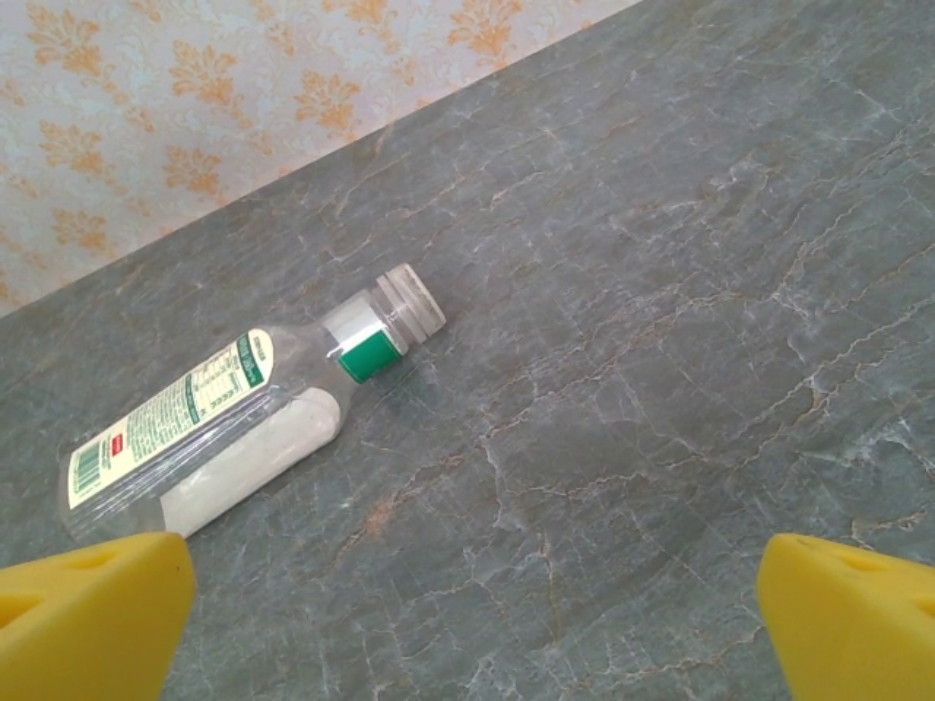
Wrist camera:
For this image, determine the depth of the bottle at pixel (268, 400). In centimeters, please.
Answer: 26.7 centimetres
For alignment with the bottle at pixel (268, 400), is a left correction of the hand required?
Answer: yes
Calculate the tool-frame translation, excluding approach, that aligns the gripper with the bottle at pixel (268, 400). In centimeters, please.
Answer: left: 9.6 centimetres, down: 6.7 centimetres
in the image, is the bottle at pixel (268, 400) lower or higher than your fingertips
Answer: higher
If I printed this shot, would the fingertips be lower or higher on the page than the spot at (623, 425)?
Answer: lower
